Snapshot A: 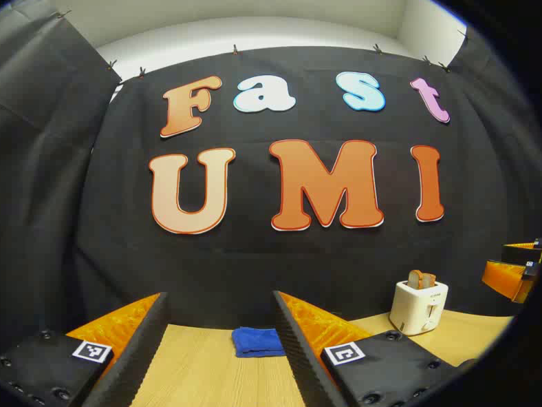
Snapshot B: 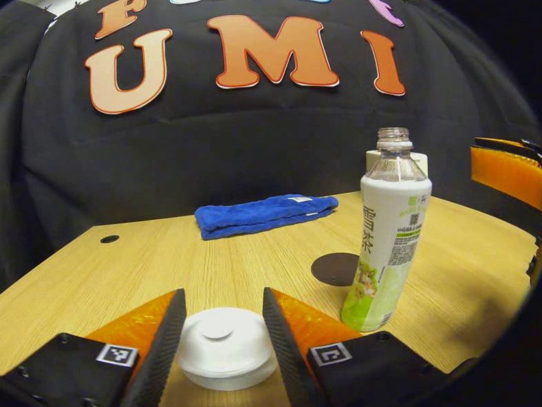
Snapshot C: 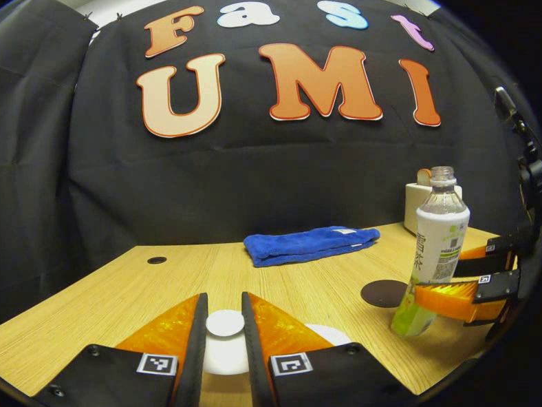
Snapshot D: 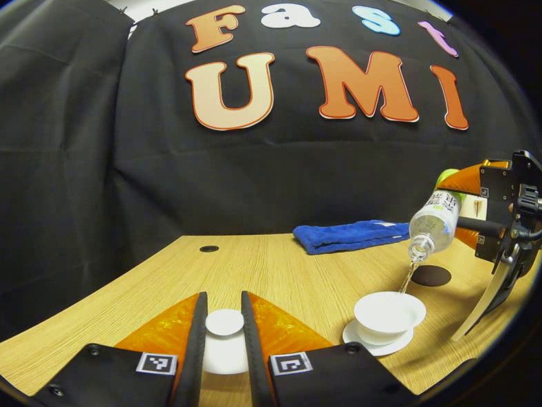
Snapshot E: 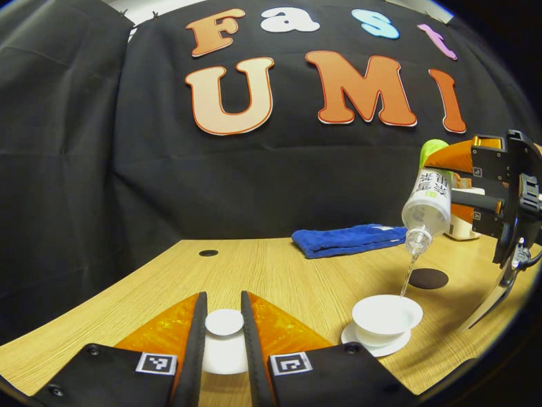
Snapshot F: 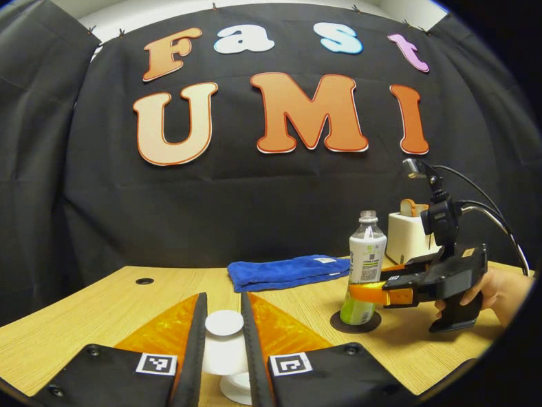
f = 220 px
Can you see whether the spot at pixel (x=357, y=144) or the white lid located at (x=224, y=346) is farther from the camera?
The spot at pixel (x=357, y=144)
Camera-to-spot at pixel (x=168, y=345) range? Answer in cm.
7.3 cm
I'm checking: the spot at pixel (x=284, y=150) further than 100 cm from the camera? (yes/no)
No
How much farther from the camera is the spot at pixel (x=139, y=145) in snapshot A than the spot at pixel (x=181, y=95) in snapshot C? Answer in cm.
15.6 cm
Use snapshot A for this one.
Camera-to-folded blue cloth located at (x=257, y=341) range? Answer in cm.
52.4 cm
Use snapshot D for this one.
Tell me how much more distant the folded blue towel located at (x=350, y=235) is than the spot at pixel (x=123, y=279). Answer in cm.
24.7 cm
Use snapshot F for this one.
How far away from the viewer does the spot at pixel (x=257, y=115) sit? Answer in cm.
70.4 cm
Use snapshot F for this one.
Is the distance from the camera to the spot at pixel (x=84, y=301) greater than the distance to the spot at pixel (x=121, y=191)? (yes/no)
No
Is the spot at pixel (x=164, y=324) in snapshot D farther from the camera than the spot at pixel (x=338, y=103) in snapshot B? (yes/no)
No
